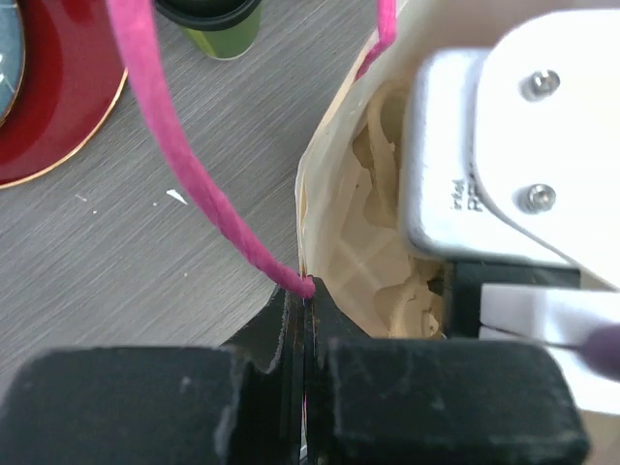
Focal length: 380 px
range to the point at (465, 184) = 2.7 inches
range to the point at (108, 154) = 13.8 inches
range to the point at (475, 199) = 2.7 inches
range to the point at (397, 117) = 8.6 inches
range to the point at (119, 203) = 14.0 inches
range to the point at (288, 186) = 14.6 inches
